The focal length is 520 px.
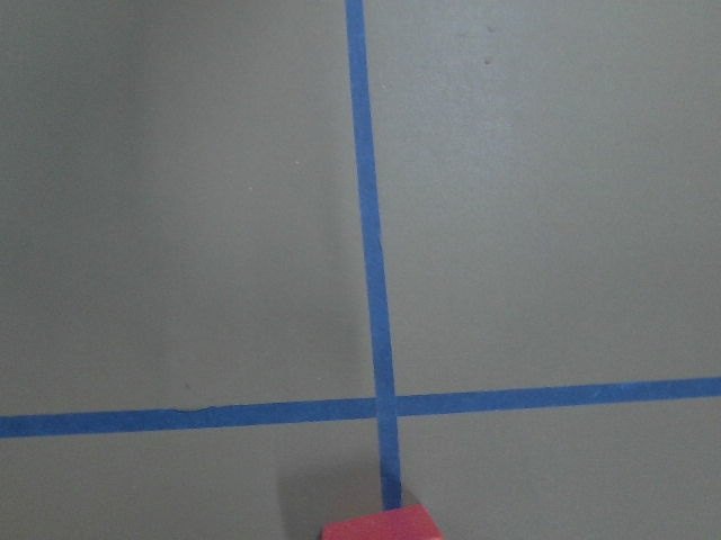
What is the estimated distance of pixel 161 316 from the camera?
0.26 m

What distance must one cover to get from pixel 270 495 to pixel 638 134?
278mm

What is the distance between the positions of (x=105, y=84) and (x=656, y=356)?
1.077 ft

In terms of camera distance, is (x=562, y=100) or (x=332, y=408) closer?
(x=332, y=408)

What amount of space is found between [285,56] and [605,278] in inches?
8.40

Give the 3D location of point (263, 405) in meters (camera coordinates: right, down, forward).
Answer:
(-0.048, 0.066, 0.258)

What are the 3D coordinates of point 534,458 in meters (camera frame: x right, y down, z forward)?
(0.087, 0.094, 0.263)

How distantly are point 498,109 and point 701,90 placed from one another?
4.87 inches

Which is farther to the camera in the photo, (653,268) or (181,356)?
(653,268)

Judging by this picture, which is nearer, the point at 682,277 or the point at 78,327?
the point at 78,327

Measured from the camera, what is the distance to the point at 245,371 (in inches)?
10.25

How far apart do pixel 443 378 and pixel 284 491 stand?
0.10 metres

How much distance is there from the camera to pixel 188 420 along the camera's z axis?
0.26 m

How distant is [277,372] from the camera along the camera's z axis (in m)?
0.26

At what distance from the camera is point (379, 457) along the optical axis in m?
0.26

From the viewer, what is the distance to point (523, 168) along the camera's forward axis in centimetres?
28.9

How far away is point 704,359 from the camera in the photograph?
0.28 meters

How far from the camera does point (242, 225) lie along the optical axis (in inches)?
10.76

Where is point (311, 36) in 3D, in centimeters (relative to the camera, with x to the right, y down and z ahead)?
(-2.8, -13.3, 29.4)

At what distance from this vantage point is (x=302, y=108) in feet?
0.94

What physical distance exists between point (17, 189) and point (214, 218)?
102 mm
